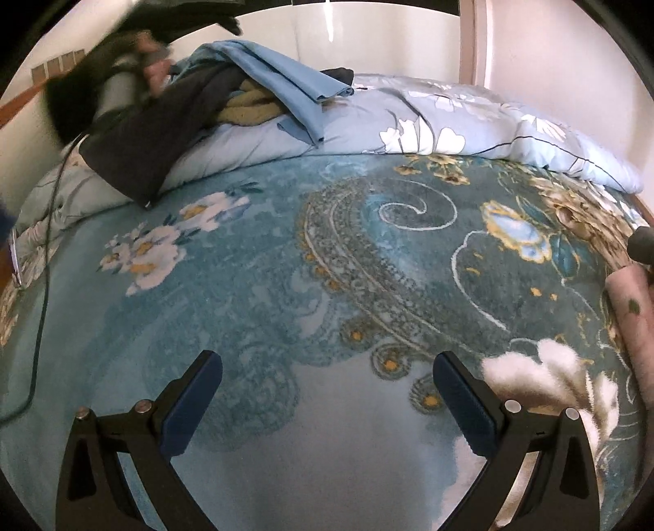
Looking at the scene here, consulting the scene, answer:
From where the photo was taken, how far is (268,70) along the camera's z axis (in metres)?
0.234

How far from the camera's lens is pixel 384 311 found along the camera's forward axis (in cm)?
14.7

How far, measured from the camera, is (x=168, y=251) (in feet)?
0.707

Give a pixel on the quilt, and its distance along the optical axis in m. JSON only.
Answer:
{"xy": [470, 119], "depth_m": 0.268}

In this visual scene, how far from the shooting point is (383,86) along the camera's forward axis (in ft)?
1.931

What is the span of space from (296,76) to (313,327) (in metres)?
0.299

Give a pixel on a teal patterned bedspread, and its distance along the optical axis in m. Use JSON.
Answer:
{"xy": [286, 286], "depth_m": 0.168}

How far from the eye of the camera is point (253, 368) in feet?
0.434

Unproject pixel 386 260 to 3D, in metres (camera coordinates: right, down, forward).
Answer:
(0.042, -0.015, 0.173)

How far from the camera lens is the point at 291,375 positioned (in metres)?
0.128

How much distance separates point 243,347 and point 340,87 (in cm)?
32.3

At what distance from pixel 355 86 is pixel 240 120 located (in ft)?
1.769

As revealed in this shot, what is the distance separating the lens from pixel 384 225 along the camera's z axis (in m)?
0.198

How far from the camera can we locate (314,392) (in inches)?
4.73

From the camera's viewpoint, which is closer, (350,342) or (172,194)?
(350,342)

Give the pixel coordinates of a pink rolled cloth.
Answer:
[630,311]

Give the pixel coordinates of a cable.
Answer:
(45, 266)

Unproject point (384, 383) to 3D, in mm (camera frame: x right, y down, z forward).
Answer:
(30, 52, 119)

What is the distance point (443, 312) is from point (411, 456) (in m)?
0.086

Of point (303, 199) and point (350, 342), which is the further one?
point (303, 199)

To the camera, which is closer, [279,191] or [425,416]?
[425,416]
